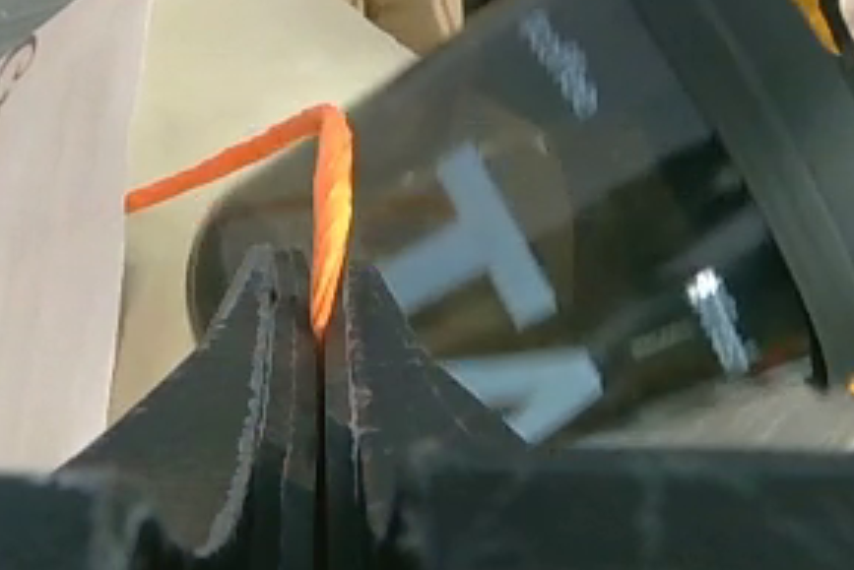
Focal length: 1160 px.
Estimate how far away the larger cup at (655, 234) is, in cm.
18.5
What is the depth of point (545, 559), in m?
0.032
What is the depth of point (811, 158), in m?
0.163
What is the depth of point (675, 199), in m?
0.166
